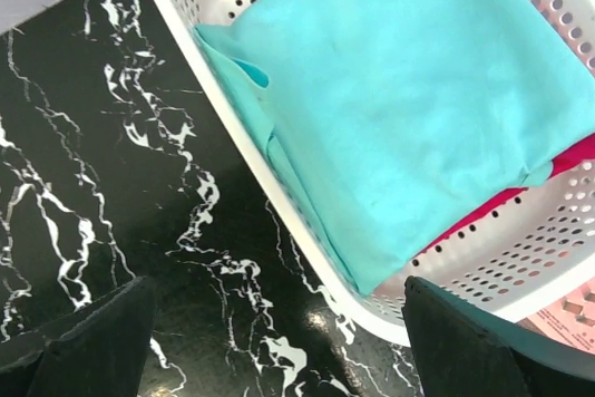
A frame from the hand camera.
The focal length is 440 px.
Q1. Should the camera pan left to bring the white lattice basket at (x=500, y=282) to the centre of the shot?
A. no B. yes
A1. A

Q2. Looking at a transparency of this image from its reverse side, is the crimson t-shirt at (x=587, y=143) to the right or left?
A. left B. right
A2. A

